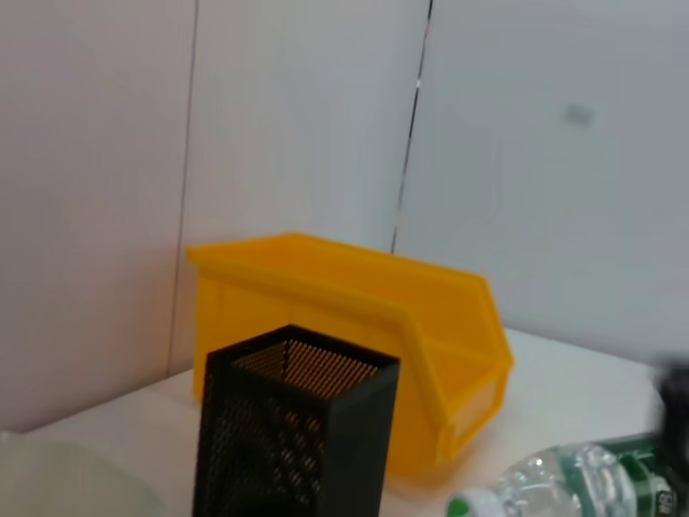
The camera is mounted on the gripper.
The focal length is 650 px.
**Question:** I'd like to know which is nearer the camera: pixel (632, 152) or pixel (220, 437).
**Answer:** Pixel (220, 437)

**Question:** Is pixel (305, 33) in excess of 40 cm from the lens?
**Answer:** Yes

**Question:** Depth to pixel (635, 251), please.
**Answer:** Around 73.7 cm

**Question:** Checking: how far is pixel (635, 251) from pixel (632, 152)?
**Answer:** Around 10.9 cm

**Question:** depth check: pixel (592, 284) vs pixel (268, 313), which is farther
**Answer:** Pixel (592, 284)

